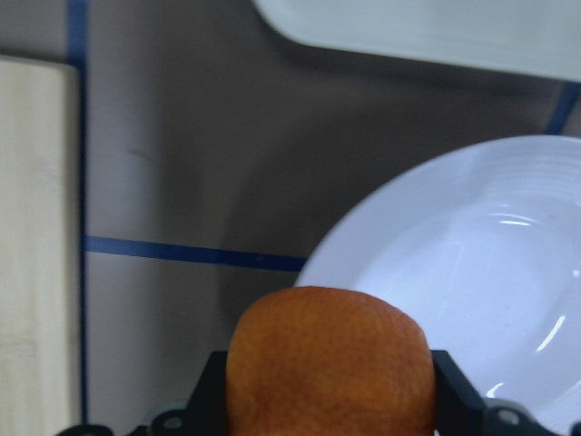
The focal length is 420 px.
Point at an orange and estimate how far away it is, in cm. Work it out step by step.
Location: (325, 361)
Edges: (227, 361), (431, 361)
Apparent size = 431 − 227 = 204 px
Physical size ≈ 6.6 cm
Depth = focal length × physical size ÷ apparent size = 420 × 6.6 ÷ 204 = 13.6 cm
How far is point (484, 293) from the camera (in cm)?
23.6
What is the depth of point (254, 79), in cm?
19.4
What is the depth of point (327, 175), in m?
0.212
